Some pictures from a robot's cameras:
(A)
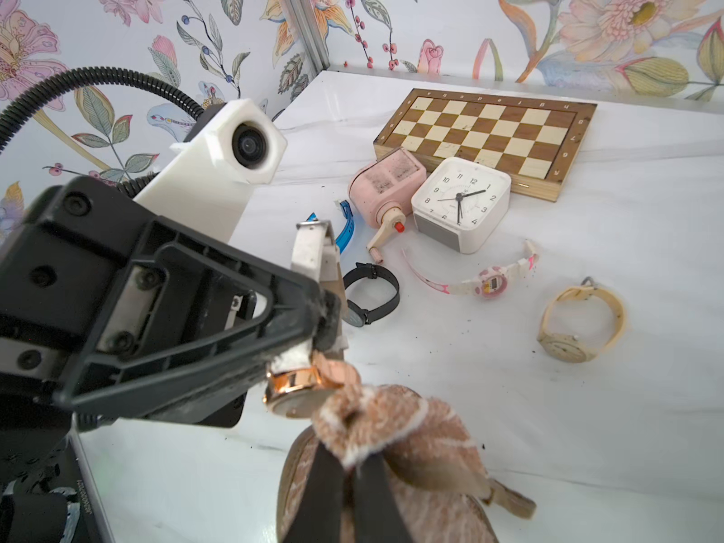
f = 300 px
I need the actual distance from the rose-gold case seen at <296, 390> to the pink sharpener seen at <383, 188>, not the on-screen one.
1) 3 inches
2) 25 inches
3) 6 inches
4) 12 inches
4
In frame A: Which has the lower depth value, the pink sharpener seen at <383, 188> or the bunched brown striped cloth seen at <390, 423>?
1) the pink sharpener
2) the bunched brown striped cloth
2
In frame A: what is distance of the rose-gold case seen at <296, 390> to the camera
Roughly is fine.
3 inches
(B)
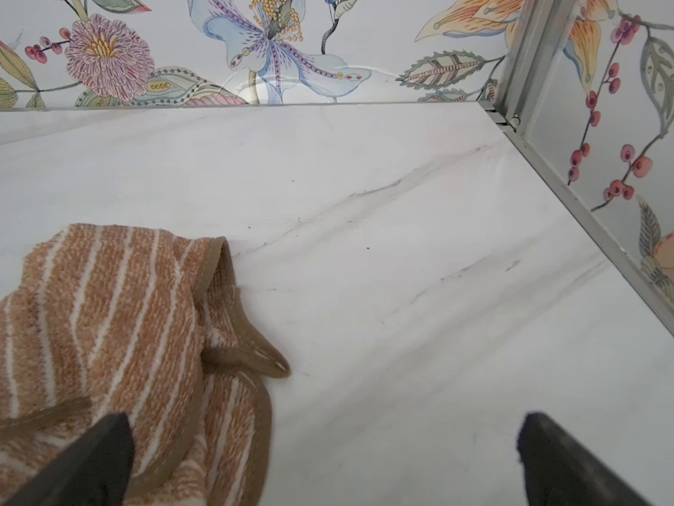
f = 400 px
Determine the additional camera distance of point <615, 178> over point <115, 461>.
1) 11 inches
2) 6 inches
1
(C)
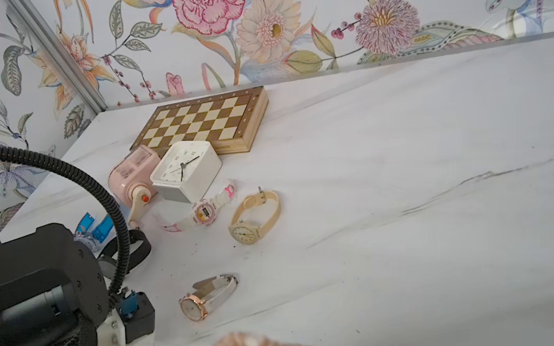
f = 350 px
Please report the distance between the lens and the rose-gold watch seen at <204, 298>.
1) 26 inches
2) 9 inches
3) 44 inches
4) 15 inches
4
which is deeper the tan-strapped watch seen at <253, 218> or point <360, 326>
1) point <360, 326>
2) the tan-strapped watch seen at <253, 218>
2
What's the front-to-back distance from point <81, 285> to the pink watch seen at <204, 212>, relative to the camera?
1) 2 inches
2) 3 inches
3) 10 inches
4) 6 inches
3
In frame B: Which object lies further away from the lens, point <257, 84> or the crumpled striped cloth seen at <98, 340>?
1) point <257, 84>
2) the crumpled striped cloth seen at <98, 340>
1
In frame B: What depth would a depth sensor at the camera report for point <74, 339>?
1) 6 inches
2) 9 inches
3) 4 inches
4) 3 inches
1
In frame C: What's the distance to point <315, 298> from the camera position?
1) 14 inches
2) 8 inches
1
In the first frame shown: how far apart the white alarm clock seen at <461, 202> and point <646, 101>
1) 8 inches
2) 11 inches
2
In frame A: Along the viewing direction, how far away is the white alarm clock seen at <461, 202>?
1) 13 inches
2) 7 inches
1
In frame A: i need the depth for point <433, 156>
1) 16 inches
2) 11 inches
1
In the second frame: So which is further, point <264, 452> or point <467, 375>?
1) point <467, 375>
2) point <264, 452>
1
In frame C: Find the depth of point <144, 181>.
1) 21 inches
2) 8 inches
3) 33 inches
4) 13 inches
1
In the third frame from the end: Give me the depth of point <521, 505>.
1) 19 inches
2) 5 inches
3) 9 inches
3
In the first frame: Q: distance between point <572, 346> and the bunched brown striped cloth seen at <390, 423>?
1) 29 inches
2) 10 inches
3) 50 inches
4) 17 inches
2
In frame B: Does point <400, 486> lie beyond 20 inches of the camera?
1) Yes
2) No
2
